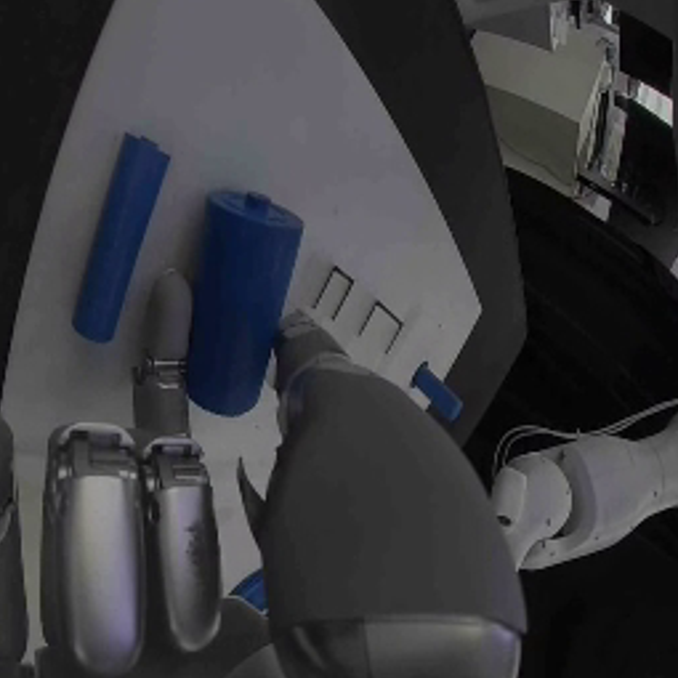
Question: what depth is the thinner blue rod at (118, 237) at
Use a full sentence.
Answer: As far as I can tell, the thinner blue rod at (118, 237) is 8.7 cm from the camera.

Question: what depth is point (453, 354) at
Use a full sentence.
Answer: As far as I can tell, point (453, 354) is 38.9 cm from the camera.

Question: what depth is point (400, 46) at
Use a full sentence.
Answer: As far as I can tell, point (400, 46) is 16.4 cm from the camera.

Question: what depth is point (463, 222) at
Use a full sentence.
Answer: As far as I can tell, point (463, 222) is 28.5 cm from the camera.

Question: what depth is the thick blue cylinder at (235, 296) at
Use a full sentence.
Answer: As far as I can tell, the thick blue cylinder at (235, 296) is 11.2 cm from the camera.

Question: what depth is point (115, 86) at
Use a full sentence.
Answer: As far as I can tell, point (115, 86) is 8.1 cm from the camera.

